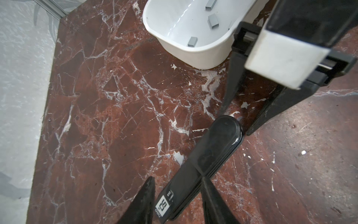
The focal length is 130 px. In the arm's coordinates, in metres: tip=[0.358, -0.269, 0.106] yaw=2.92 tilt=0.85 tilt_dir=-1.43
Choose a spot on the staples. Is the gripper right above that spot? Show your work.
Staples: at (213, 20)
Going straight down, the gripper lands at: (193, 174)
Error right in the image ~ 0.037 m
Error up in the image ~ 0.243 m
Image right, in the arm's axes = (cos(yaw), sin(yaw)) = (cos(2.92), sin(2.92)) = (-0.976, 0.220)
Image up, in the arm's axes = (-sin(yaw), cos(yaw)) = (-0.220, -0.976)
Move = error right * image right + error up * image up = 0.037 * (-0.976, 0.220) + 0.243 * (-0.220, -0.976) = (-0.090, -0.229) m
Goal = tip + move = (0.358, -0.269) + (-0.090, -0.229) = (0.268, -0.498) m
Length of the move = sqrt((-0.090)**2 + (-0.229)**2) = 0.246 m
Lined up (within 0.02 m)? 0.246 >= 0.02, so no
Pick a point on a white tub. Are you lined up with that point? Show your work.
White tub: at (193, 52)
Going straight down, the gripper lands at: (193, 174)
Error right in the image ~ 0.009 m
Error up in the image ~ 0.139 m
Image right, in the arm's axes = (cos(yaw), sin(yaw)) = (cos(2.92), sin(2.92)) = (-0.976, 0.220)
Image up, in the arm's axes = (-sin(yaw), cos(yaw)) = (-0.220, -0.976)
Move = error right * image right + error up * image up = 0.009 * (-0.976, 0.220) + 0.139 * (-0.220, -0.976) = (-0.039, -0.134) m
Goal = tip + move = (0.358, -0.269) + (-0.039, -0.134) = (0.319, -0.403) m
Length of the move = sqrt((-0.039)**2 + (-0.134)**2) = 0.140 m
Lined up (within 0.02 m)? 0.140 >= 0.02, so no
